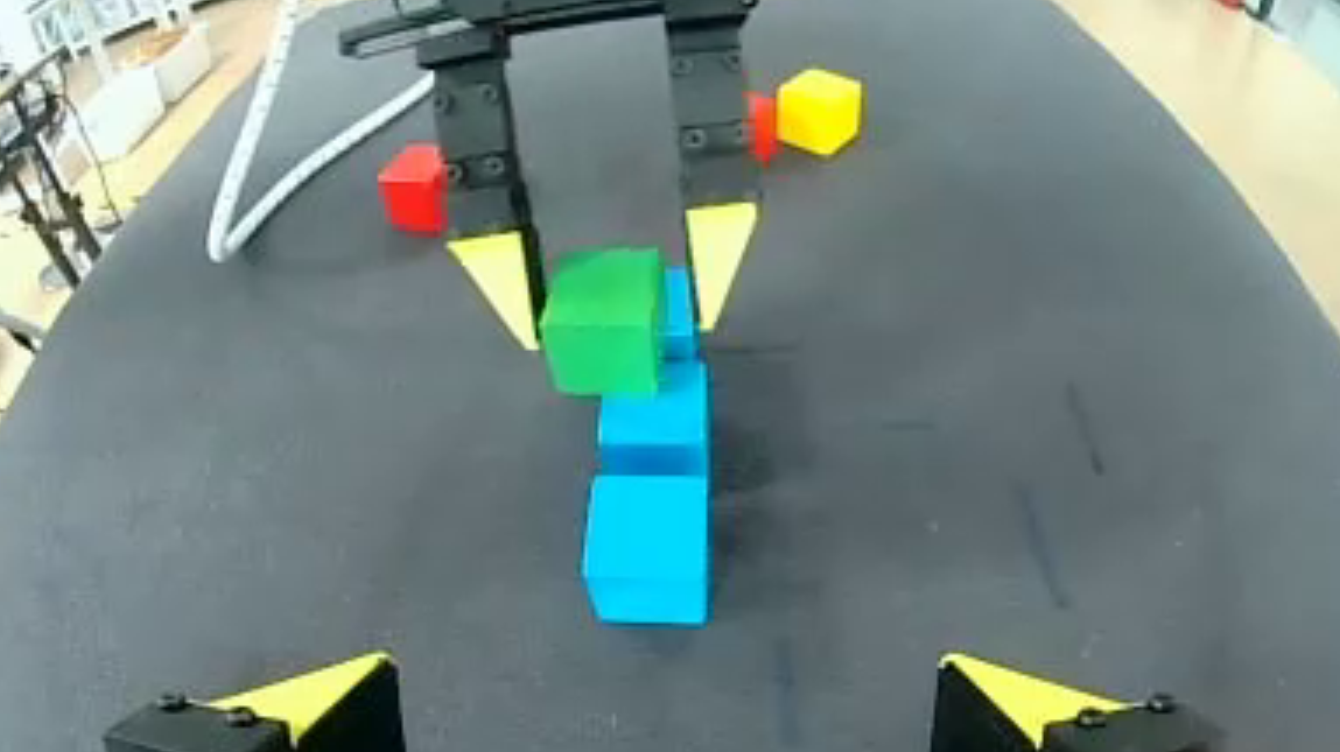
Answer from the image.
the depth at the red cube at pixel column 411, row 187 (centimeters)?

29.7 centimeters

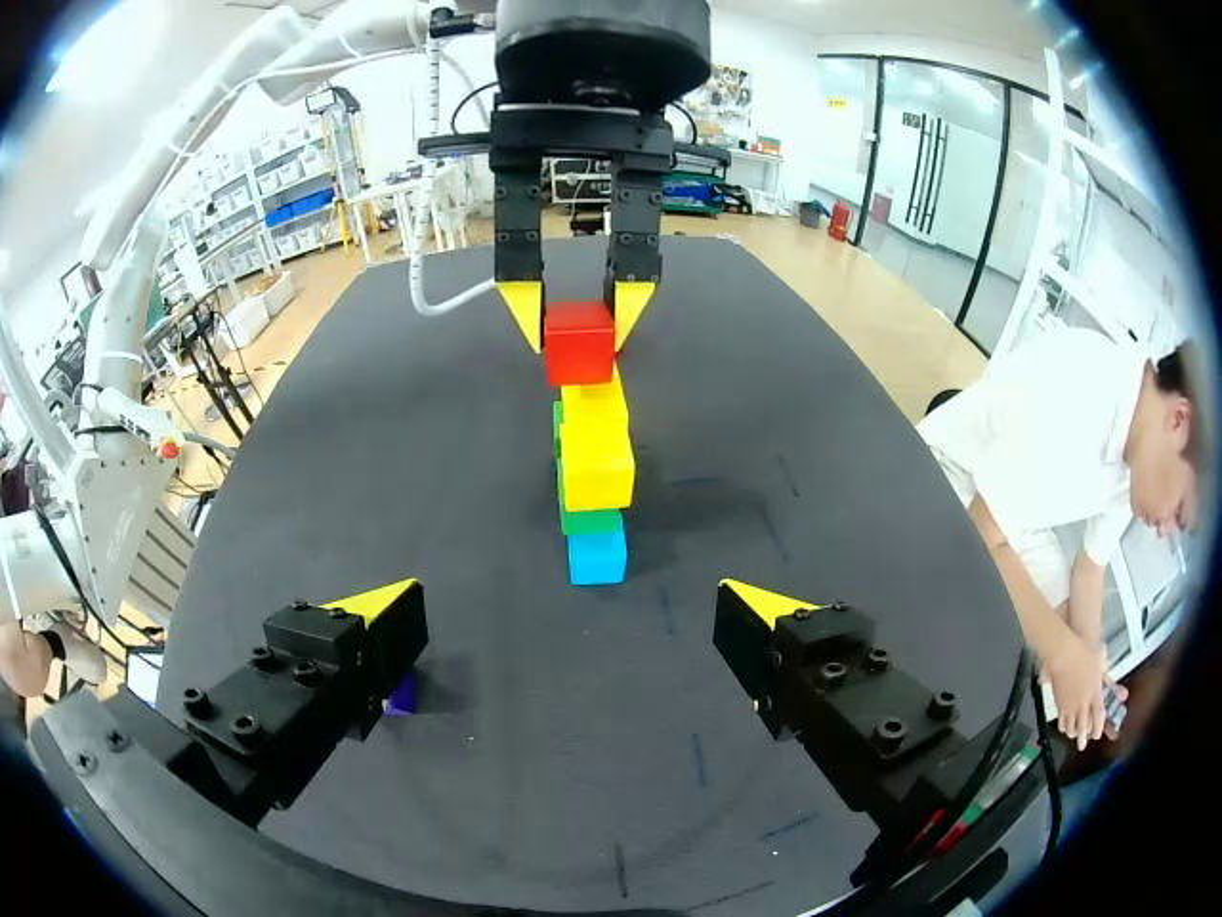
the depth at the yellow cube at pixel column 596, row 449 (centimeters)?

17.4 centimeters

